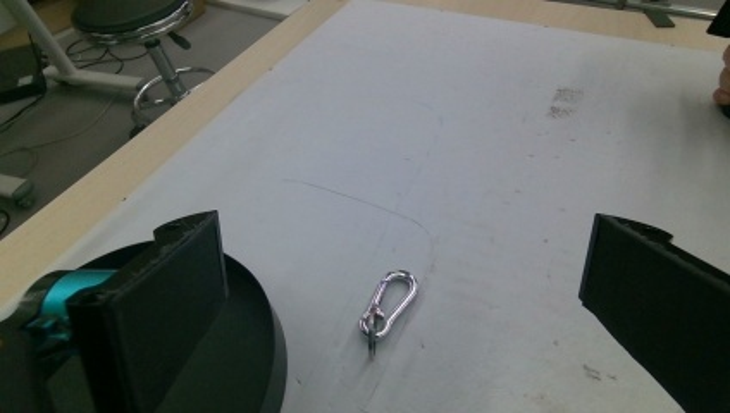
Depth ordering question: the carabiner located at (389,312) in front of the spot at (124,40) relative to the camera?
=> Yes.
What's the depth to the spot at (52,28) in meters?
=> ~1.903 meters.
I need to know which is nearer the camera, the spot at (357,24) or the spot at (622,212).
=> The spot at (622,212).
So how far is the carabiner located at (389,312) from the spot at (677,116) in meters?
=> ~0.311 meters.
